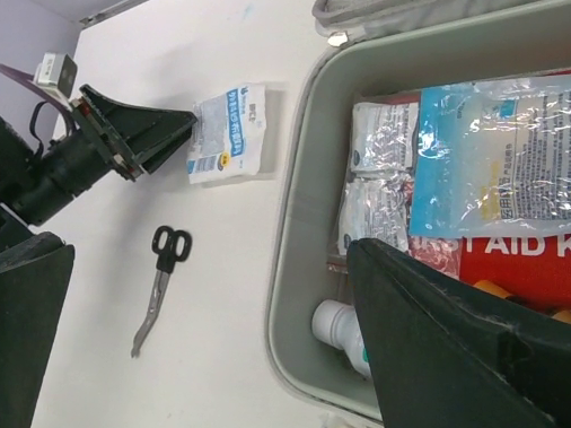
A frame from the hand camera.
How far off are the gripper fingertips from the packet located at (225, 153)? roughly 0.334 m
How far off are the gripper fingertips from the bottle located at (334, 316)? roughly 0.197 m
